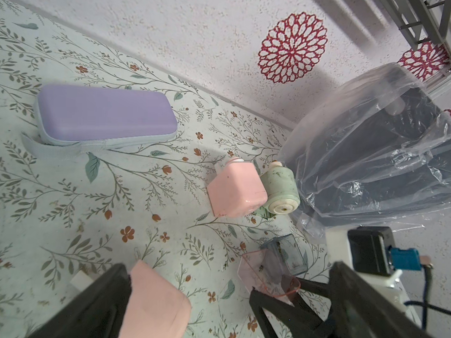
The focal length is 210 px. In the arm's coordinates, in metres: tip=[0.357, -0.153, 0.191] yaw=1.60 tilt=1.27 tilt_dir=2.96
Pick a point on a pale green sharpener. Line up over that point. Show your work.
Pale green sharpener: at (277, 179)
Where the gripper would land: (156, 307)
Gap right in the image ~ 0.159 m
Gap up in the image ~ 0.175 m
Image right, in the arm's axes = (cos(yaw), sin(yaw)) = (cos(1.60), sin(1.60)) = (-0.029, 1.000)
Image up, in the arm's axes = (-sin(yaw), cos(yaw)) = (-1.000, -0.029)
Move = gap right * image right + gap up * image up = 0.159 * (-0.029, 1.000) + 0.175 * (-1.000, -0.029) = (-0.180, 0.154) m
New position = tip + move = (0.357, -0.153) + (-0.180, 0.154) = (0.177, 0.001) m
Length of the move = sqrt((-0.180)**2 + 0.154**2) = 0.237 m
Lined up already (within 0.02 m)? 0.237 >= 0.02, so no
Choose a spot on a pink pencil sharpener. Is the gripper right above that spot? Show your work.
Pink pencil sharpener: at (237, 192)
Where the gripper would land: (156, 307)
Gap right in the image ~ 0.085 m
Gap up in the image ~ 0.132 m
Image right, in the arm's axes = (cos(yaw), sin(yaw)) = (cos(1.60), sin(1.60)) = (-0.029, 1.000)
Image up, in the arm's axes = (-sin(yaw), cos(yaw)) = (-1.000, -0.029)
Move = gap right * image right + gap up * image up = 0.085 * (-0.029, 1.000) + 0.132 * (-1.000, -0.029) = (-0.134, 0.081) m
New position = tip + move = (0.357, -0.153) + (-0.134, 0.081) = (0.223, -0.072) m
Length of the move = sqrt((-0.134)**2 + 0.081**2) = 0.157 m
Lined up (within 0.02 m)? 0.157 >= 0.02, so no
